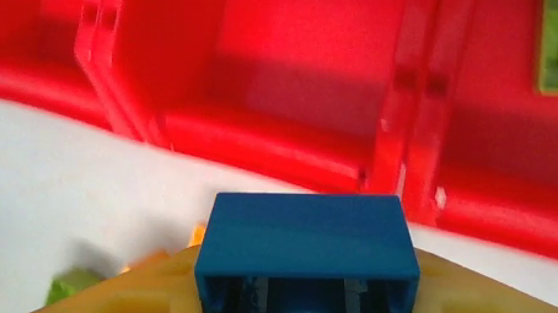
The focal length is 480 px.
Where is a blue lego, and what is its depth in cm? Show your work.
Location: (309, 278)
Opposite edges: (199, 294), (414, 294)
Apparent size = 414 - 199 = 215 px
Physical size: about 3.0 cm
Depth = focal length * physical size / apparent size = 480 * 3.0 / 215 = 6.7 cm
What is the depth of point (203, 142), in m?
0.212
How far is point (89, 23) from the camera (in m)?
0.184
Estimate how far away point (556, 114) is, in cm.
20.4
